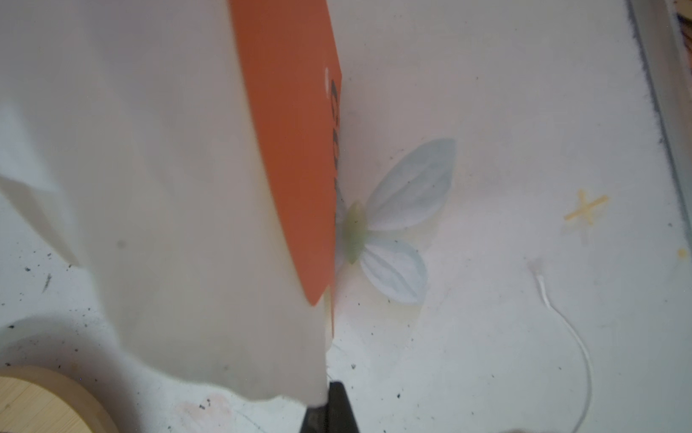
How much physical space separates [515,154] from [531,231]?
0.131 ft

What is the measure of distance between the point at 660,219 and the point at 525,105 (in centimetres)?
9.1

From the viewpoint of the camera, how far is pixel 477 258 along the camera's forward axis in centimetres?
16.2

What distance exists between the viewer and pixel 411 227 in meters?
0.162

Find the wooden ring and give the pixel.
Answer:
(16, 406)

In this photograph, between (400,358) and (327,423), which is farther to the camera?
(400,358)

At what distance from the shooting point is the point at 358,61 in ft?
0.535

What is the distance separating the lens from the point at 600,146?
164mm

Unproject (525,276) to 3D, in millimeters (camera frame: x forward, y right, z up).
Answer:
(163, 99, -32)

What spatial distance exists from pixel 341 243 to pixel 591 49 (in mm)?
163

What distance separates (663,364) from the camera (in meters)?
0.163

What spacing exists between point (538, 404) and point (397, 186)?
0.140 meters

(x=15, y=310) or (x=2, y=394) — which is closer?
(x=2, y=394)

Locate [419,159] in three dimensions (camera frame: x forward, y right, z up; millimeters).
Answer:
(163, 40, 29)

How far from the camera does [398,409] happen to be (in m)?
0.161

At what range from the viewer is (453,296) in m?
0.162

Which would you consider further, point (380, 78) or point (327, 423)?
point (380, 78)

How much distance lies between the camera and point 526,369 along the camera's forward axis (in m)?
0.162
